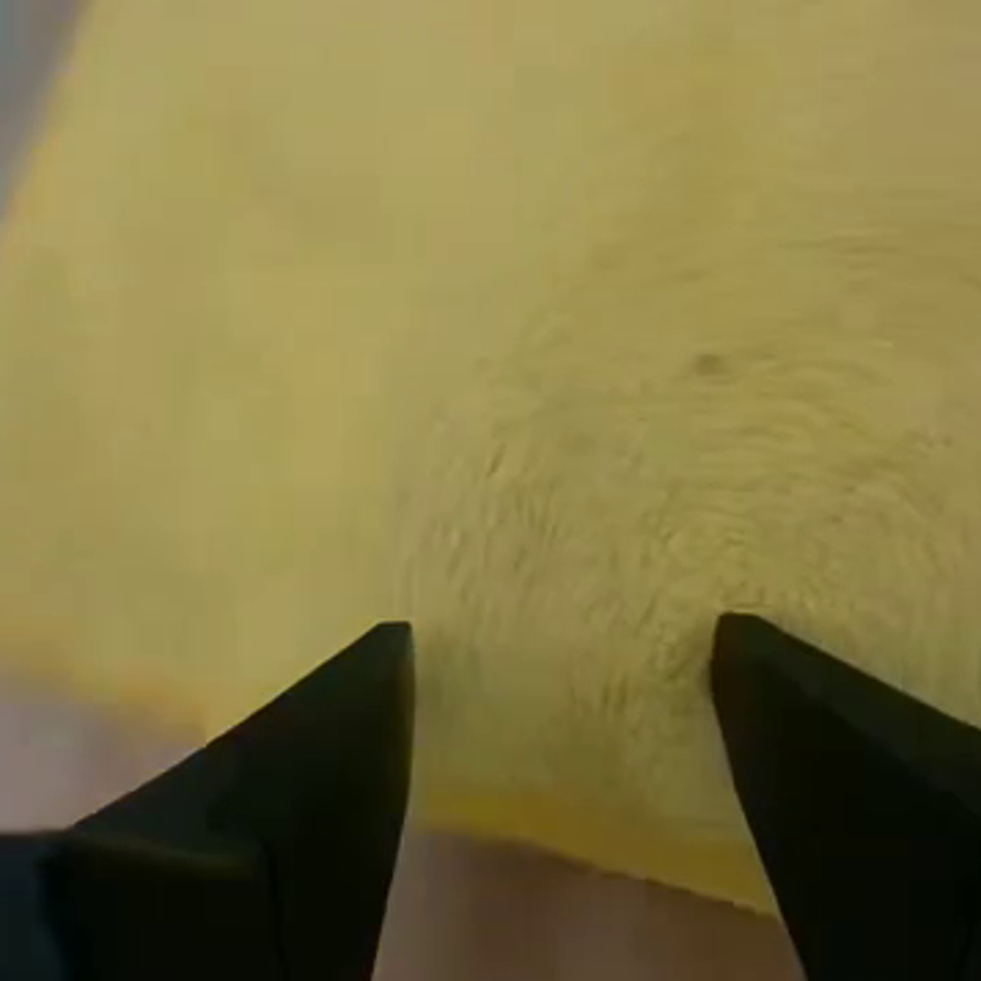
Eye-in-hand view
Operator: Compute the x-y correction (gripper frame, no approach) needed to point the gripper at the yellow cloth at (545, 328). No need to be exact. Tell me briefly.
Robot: Move the gripper 1 millimetre left and 35 millimetres up.
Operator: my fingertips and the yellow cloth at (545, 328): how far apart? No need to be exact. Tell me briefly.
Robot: 48 millimetres.
